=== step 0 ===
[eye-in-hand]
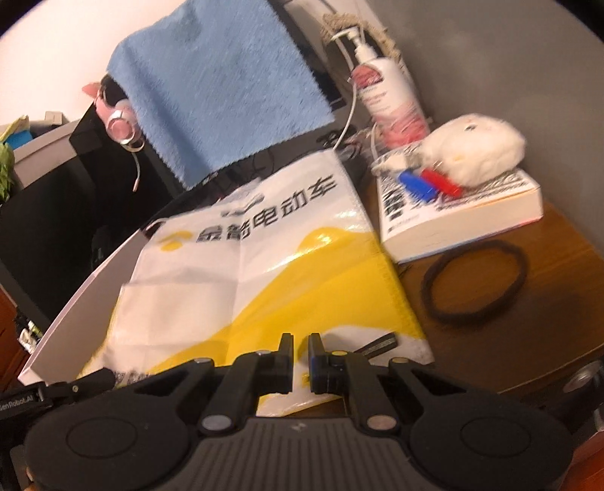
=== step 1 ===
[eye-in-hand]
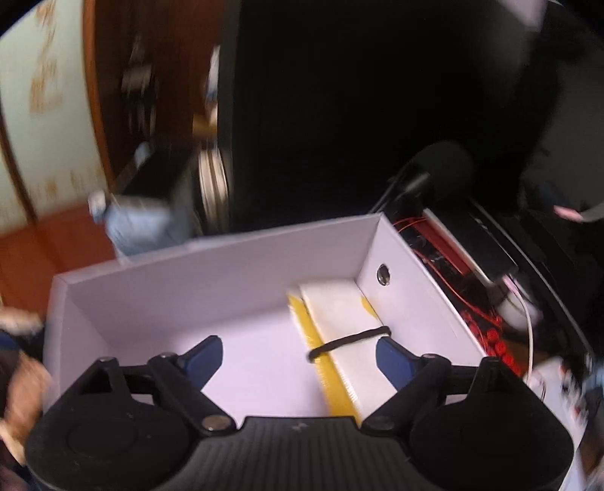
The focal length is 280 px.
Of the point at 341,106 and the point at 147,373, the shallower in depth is the point at 147,373.
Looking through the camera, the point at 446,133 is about thirty-three centimetres away.
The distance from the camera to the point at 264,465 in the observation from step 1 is four centimetres.
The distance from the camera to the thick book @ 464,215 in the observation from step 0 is sixteen centimetres.
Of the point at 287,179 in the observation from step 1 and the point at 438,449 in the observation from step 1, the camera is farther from the point at 287,179 in the observation from step 1.
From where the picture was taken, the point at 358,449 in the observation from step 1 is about five centimetres away.
